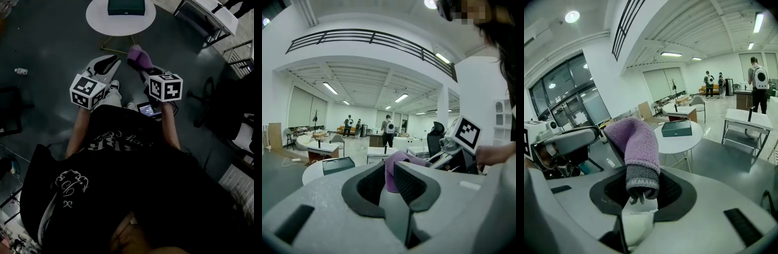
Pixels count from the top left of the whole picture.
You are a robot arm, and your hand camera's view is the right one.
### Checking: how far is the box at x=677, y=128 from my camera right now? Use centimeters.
58 centimeters.

